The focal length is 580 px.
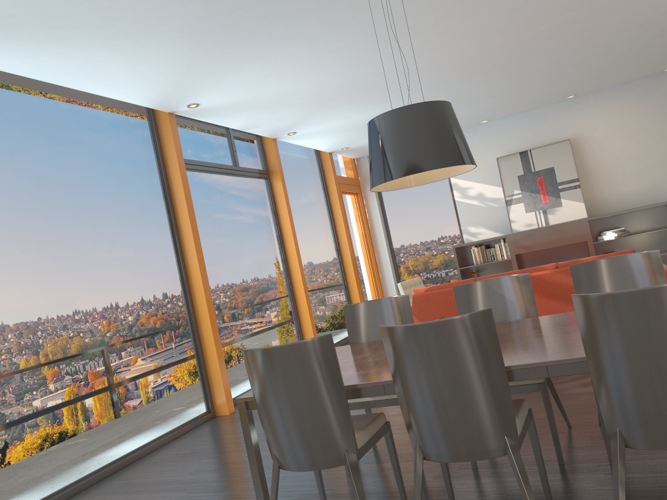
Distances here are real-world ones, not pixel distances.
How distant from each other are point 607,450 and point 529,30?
432cm

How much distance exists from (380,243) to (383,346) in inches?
292

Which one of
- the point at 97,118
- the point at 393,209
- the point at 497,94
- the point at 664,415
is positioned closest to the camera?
the point at 664,415

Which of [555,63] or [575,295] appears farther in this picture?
[555,63]

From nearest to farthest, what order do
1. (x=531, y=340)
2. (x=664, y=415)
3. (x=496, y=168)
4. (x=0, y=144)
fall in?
1. (x=664, y=415)
2. (x=531, y=340)
3. (x=0, y=144)
4. (x=496, y=168)

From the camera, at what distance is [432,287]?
5.81 meters

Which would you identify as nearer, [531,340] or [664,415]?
[664,415]

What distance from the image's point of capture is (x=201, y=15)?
403 centimetres

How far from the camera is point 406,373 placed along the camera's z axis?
233cm

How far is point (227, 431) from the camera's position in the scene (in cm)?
517

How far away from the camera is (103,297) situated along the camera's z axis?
4907mm

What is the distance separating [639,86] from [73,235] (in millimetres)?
8659

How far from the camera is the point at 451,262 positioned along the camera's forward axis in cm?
1057

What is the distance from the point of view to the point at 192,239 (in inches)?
232

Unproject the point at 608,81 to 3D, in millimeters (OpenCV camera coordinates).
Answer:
(4202, -2504, 8820)

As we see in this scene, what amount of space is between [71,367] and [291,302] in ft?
12.3

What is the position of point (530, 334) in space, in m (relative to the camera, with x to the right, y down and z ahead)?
(0.99, 0.45, 2.90)

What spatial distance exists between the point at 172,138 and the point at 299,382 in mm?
4111

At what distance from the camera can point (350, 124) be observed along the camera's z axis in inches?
320

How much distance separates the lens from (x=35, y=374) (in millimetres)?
4185

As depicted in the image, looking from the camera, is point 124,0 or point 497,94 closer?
point 124,0

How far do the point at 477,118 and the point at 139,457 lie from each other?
7.33 meters

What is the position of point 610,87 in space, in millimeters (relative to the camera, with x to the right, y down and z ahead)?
(4477, -2544, 9330)
